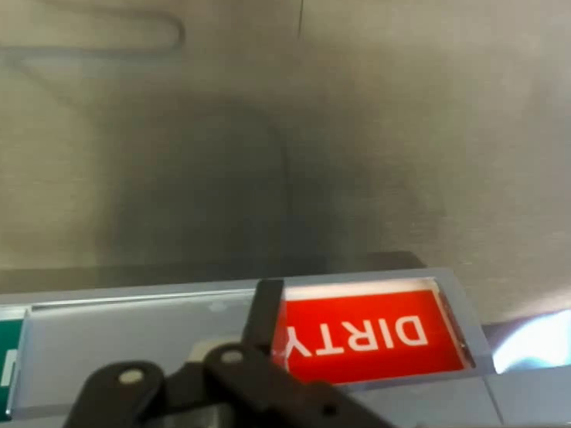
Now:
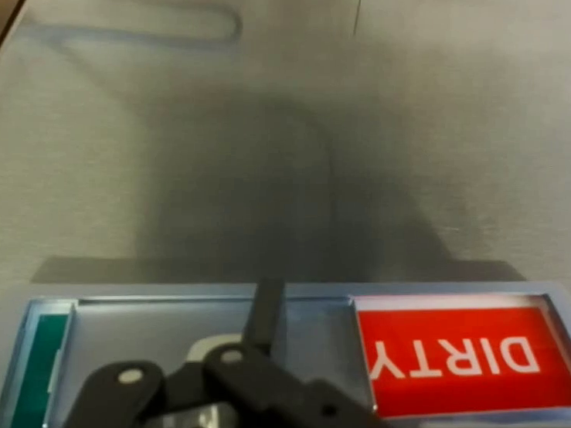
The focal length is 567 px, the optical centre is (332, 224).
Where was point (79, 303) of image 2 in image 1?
[33, 308]
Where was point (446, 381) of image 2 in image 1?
[347, 356]
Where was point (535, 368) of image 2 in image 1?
[424, 341]
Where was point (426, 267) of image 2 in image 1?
[337, 261]
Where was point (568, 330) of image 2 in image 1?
[452, 307]
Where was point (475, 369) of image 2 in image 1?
[372, 345]
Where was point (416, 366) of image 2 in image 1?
[322, 345]
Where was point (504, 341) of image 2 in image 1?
[399, 320]
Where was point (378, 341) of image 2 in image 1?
[289, 326]
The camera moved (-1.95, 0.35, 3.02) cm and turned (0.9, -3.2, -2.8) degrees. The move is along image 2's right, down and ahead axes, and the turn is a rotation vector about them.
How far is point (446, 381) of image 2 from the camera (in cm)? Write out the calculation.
In image 1: (347, 356)
Lens distortion: small
Without the rotation = (347, 356) rotated by (-0.9, 3.2, 2.8) degrees = (372, 367)
Parallax in x = 372 - 446 = -74 px
Pixels from centre = 372 - 332 = 40 px
Depth = (focal length × move right - pixels from centre × move ahead) / parallax = (567 × (-1.95) - 40 × 3.02) / (-74) = (-1105.65 - 120.8) / (-74) = -1226.45 / (-74) = 16.6 cm
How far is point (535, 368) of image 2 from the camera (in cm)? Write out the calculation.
In image 1: (424, 341)
Lens distortion: small
Without the rotation = (424, 341) rotated by (-0.9, 3.2, 2.8) degrees = (451, 357)
Parallax in x = 451 - 535 = -84 px
Pixels from centre = 451 - 332 = 119 px
Depth = (focal length × move right - pixels from centre × move ahead) / parallax = (567 × (-1.95) - 119 × 3.02) / (-84) = (-1105.65 - 359.38) / (-84) = -1465.03 / (-84) = 17.4 cm
